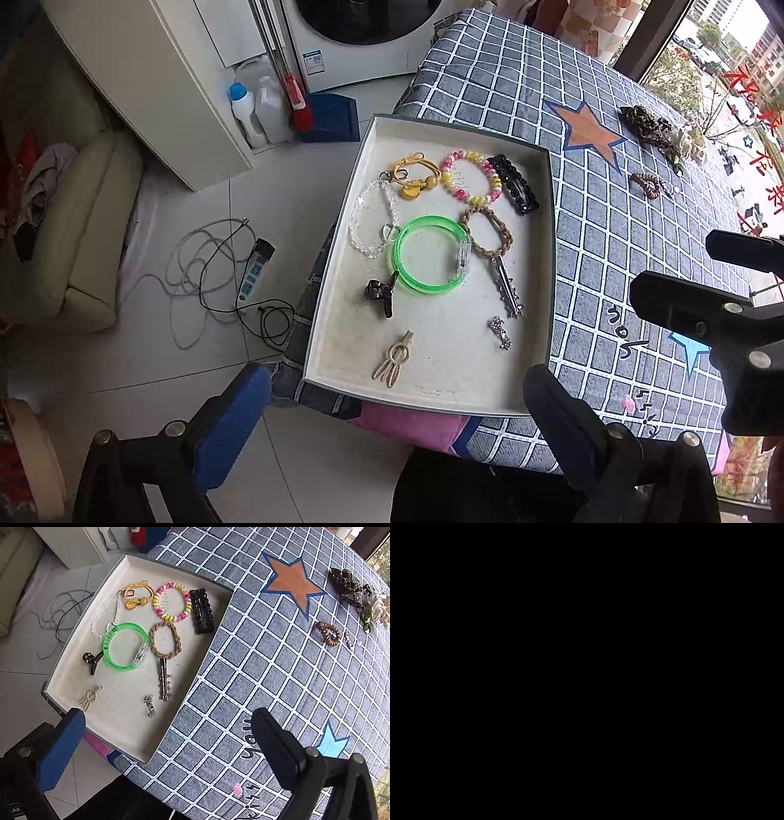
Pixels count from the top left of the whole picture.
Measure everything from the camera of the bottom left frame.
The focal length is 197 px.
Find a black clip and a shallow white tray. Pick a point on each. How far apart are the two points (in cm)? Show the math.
Black clip: at (201, 611), depth ≈ 31.2 cm
Shallow white tray: at (77, 656), depth ≈ 32.9 cm
Difference across the image ≈ 23.1 cm
Depth difference = 32.9 - 31.2 = 1.7 cm
Distance = √(difference across the image² + depth difference²) = √(23.1² + 1.7²) = 23.2 cm
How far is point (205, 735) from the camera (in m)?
0.276
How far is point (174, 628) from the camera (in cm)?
30.9
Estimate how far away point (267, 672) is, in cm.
28.6
